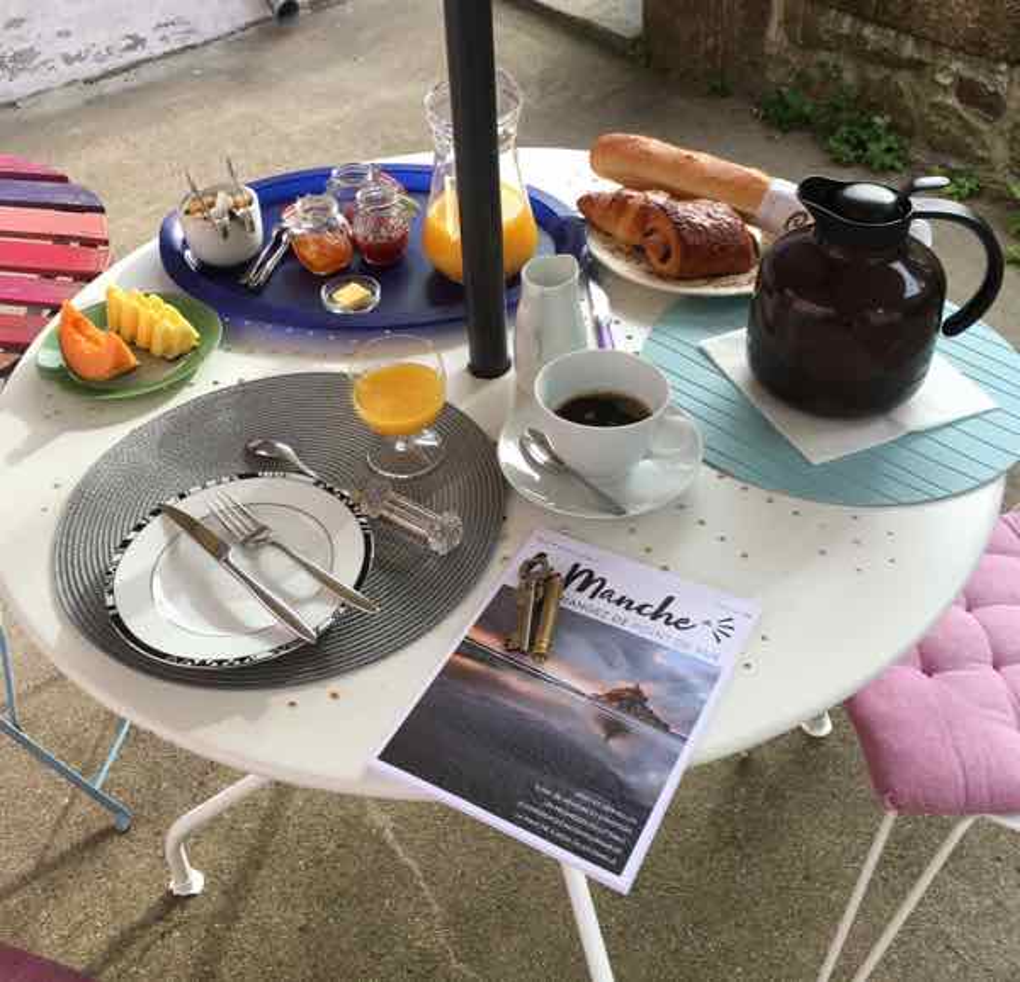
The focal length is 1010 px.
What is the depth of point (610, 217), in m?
1.29
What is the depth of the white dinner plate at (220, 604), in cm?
90.9
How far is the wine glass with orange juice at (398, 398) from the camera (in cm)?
104.7
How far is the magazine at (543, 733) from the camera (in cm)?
82.4
